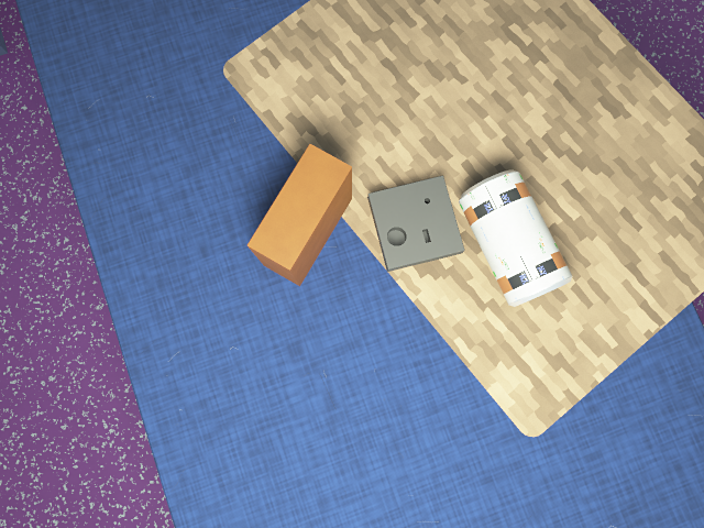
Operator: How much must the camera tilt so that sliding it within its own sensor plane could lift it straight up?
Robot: about 80 degrees
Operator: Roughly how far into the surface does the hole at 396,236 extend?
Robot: about 1.4cm
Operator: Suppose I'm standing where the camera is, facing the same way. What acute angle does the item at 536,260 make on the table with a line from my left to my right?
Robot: about 66 degrees
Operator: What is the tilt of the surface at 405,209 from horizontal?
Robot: about 0 degrees
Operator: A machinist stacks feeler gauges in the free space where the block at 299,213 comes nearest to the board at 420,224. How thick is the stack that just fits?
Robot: about 1.7cm
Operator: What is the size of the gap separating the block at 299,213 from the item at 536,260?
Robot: about 10.8cm
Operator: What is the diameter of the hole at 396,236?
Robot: about 2.0cm
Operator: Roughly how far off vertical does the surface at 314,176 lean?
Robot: about 90 degrees
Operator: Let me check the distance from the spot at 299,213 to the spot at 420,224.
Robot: about 14.6cm
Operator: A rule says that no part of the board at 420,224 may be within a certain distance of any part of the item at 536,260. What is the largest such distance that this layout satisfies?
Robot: about 0.8cm
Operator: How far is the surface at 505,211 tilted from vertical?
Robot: about 78 degrees
